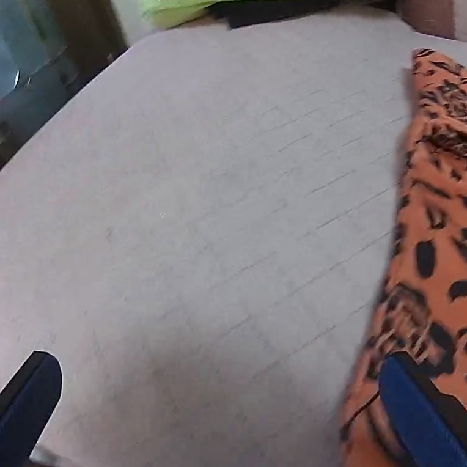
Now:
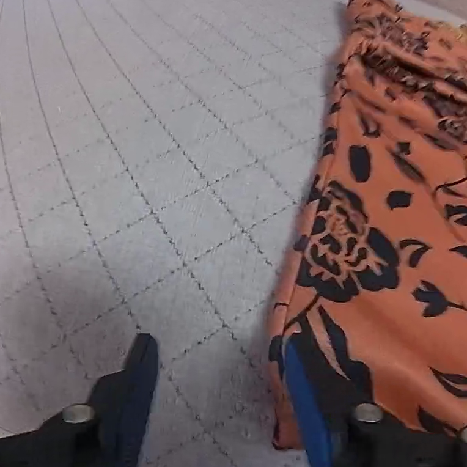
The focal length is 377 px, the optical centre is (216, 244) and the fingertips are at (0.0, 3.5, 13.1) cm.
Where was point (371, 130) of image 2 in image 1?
[437, 222]
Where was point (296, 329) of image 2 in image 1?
[362, 417]
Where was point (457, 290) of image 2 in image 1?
out of view
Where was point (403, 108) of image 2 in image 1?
out of view
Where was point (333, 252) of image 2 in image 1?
[398, 348]
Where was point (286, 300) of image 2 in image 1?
[356, 393]
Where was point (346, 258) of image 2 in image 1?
[409, 351]
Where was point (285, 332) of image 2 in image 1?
[352, 420]
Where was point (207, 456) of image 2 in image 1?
out of view
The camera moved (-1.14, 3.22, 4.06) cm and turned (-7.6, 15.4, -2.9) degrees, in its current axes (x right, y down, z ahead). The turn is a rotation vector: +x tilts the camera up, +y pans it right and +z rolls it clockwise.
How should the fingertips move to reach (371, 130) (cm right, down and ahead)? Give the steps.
Match in image 1: (437, 222)
Lens distortion: too large to triangulate
Depth by eye ≈ 23.1 cm
Right of the camera ≈ 10.5 cm
Down from the camera ≈ -7.7 cm
Offset = (right, down, depth) − fingertips = (10.5, -7.7, 23.1) − (0.0, 3.5, 13.1) = (10.5, -11.2, 10.0) cm
Is that point where the fingertips would close? no
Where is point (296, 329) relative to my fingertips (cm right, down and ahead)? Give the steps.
Match in image 1: (362, 417)
Lens distortion: too large to triangulate
Depth by eye ≈ 15.5 cm
Right of the camera ≈ 3.4 cm
Down from the camera ≈ 3.6 cm
Offset = (right, down, depth) − fingertips = (3.4, 3.6, 15.5) − (0.0, 3.5, 13.1) = (3.4, 0.1, 2.4) cm
Is that point where the fingertips would close? no
